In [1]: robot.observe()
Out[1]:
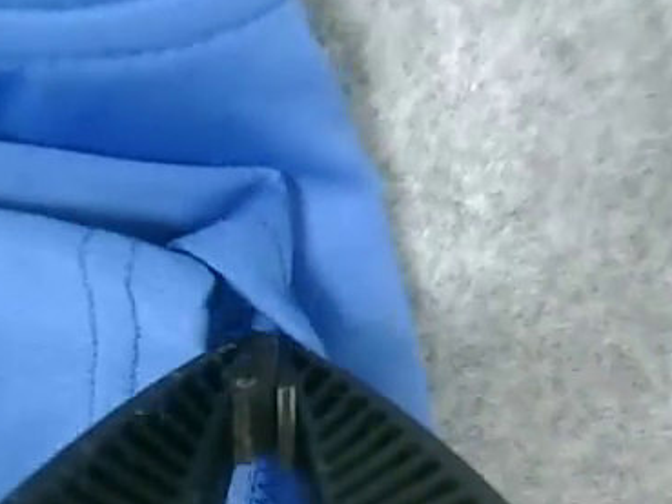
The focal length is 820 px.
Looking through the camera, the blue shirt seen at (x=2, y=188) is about 12 centimetres away.
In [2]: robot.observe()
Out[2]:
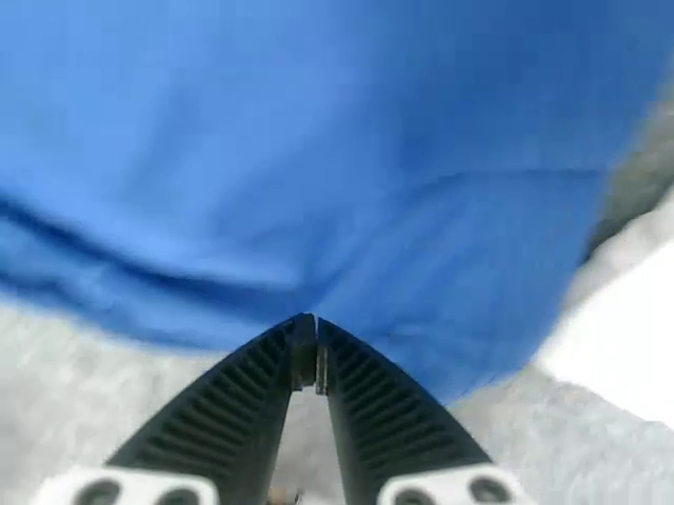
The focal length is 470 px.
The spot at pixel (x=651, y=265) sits 14 centimetres from the camera.
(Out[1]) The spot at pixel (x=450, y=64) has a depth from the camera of 14 centimetres.
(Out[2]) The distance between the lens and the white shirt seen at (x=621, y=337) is 15 centimetres.
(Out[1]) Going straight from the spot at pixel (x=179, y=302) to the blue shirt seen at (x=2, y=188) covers 3 centimetres.
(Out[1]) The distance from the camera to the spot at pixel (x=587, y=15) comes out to 14 centimetres.
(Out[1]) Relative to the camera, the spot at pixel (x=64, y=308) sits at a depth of 13 centimetres.
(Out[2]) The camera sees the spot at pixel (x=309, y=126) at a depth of 14 centimetres.
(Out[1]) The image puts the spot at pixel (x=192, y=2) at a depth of 12 centimetres.
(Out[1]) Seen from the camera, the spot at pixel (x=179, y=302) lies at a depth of 13 centimetres.
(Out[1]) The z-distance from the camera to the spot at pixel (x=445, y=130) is 14 centimetres.
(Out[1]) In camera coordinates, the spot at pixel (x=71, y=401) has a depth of 13 centimetres.
